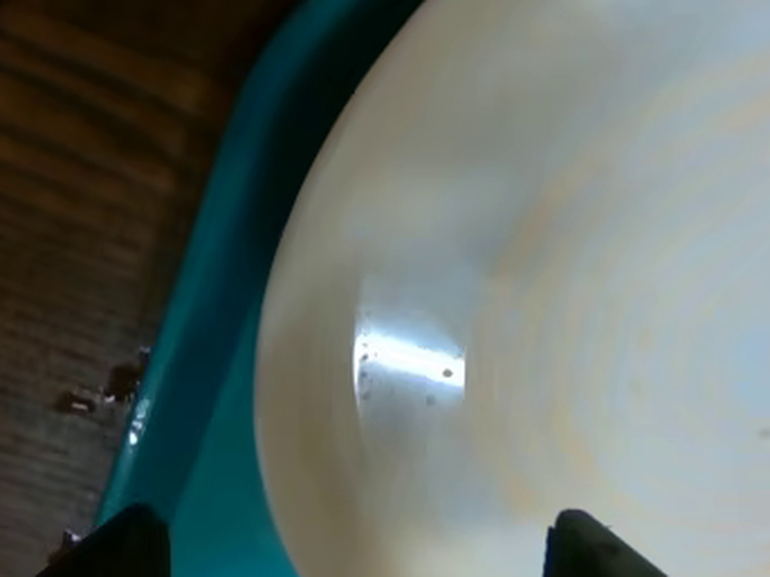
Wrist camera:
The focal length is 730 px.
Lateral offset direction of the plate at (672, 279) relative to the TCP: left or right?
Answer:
right
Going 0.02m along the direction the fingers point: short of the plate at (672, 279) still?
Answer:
yep
